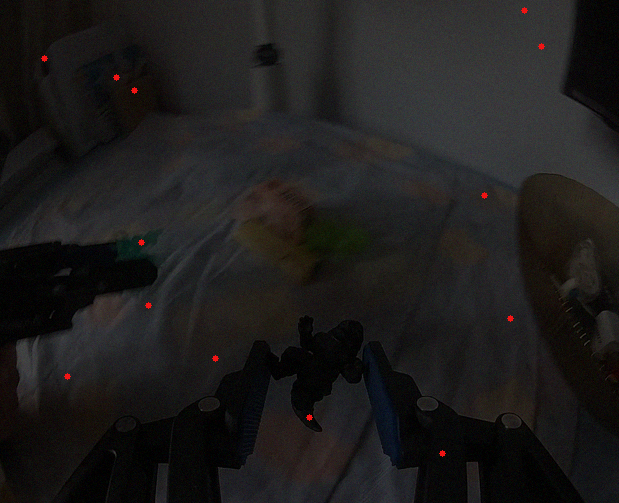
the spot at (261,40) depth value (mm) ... 290
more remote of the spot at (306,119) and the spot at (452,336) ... spot at (306,119)
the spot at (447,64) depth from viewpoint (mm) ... 269
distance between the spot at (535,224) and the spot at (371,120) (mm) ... 265
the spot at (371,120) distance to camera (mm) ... 377
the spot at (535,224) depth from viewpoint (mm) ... 200
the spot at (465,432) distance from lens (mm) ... 60
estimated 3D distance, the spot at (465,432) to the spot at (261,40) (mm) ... 408
